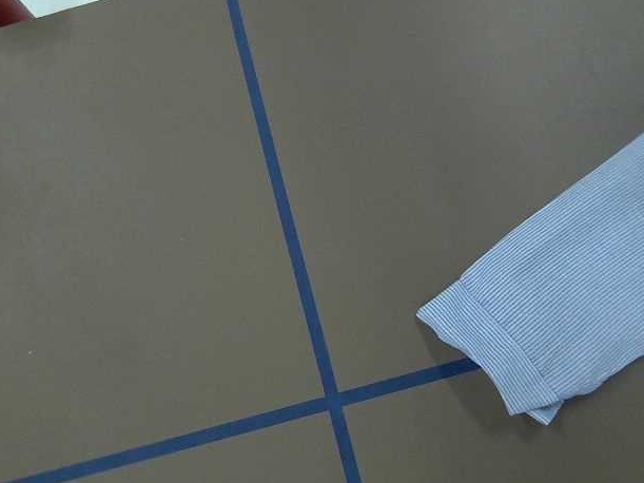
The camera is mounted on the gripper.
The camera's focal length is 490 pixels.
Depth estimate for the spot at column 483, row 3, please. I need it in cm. 43.1cm
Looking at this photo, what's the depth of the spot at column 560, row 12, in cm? 42.5cm
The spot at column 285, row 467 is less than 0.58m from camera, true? yes
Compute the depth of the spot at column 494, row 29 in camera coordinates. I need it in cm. 42.4cm
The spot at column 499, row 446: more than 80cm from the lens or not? no
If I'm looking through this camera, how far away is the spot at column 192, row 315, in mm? 377mm
